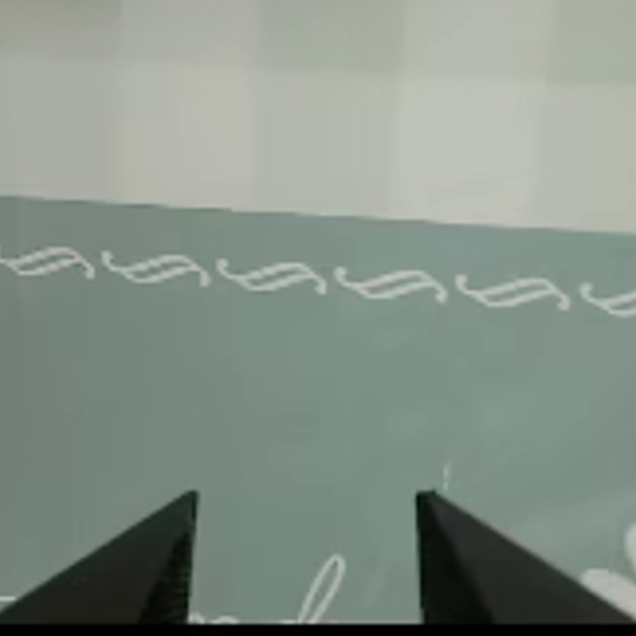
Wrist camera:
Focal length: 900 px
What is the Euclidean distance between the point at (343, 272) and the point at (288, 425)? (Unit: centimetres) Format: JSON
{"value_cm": 5.2}
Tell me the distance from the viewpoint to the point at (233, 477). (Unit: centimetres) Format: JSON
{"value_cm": 28.8}
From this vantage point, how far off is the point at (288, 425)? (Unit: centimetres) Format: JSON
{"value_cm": 28.2}
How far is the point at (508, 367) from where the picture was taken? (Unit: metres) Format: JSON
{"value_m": 0.271}
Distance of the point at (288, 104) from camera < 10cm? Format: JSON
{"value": false}
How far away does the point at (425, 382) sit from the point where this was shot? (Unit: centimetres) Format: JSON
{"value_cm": 27.5}
